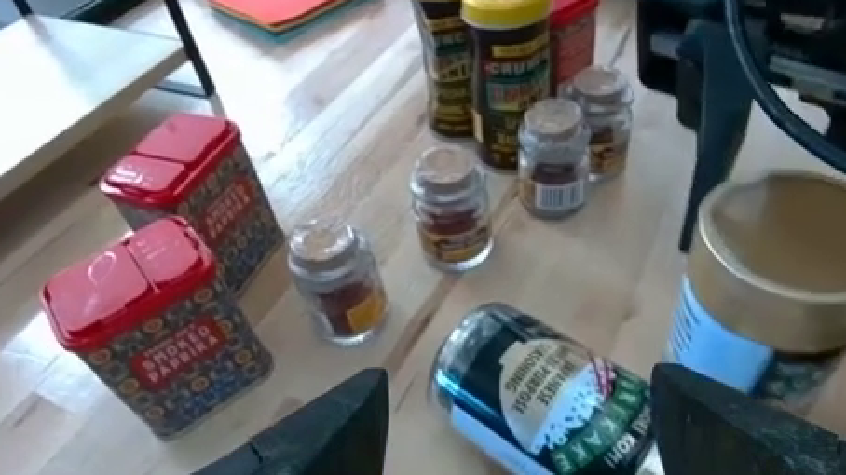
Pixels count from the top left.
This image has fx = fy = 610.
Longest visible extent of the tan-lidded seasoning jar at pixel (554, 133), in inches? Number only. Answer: 2.6
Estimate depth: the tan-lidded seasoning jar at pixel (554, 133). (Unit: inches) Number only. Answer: 12.5
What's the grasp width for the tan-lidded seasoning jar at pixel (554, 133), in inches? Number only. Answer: 1.4
